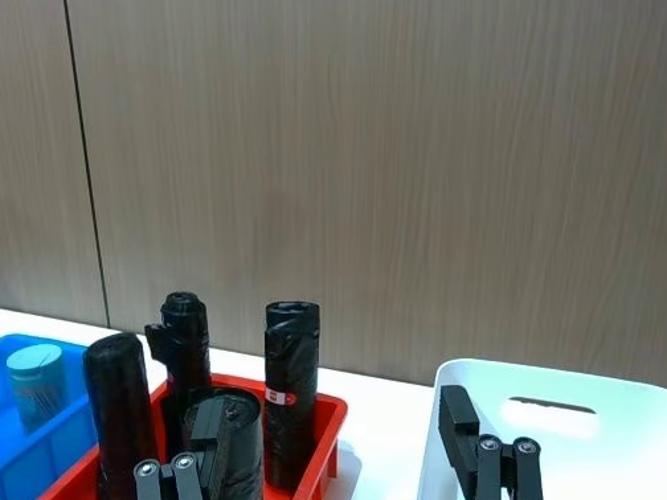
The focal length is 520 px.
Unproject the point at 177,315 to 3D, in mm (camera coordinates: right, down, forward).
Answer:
(-133, 56, 443)

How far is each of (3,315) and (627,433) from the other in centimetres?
81.7

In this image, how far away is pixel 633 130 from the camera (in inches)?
18.87

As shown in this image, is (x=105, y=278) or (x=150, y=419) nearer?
(x=150, y=419)

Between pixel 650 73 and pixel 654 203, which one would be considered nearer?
pixel 650 73

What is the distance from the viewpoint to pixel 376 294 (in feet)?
1.994

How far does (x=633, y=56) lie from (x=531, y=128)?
102mm

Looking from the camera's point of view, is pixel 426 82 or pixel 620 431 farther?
pixel 426 82

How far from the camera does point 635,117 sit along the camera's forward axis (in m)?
0.475

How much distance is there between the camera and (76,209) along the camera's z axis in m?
0.695

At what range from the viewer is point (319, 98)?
1.825 ft

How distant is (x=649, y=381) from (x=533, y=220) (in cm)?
21.1

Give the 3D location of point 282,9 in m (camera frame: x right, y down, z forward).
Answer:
(-0.053, -0.251, 0.539)

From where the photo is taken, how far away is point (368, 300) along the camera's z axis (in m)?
0.613

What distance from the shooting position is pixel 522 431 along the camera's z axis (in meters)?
0.456

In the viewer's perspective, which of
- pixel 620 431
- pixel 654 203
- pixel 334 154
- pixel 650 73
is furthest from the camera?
pixel 334 154

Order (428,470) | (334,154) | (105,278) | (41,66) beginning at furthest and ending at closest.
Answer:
(105,278) > (41,66) > (334,154) > (428,470)

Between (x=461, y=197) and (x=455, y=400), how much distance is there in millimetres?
417

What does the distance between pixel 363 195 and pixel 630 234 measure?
0.268 m

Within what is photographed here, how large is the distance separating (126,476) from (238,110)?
38.9 centimetres

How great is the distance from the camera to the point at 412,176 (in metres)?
0.553

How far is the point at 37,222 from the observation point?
0.720 meters

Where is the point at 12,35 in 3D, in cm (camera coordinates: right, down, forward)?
(-40.2, -27.0, 63.6)
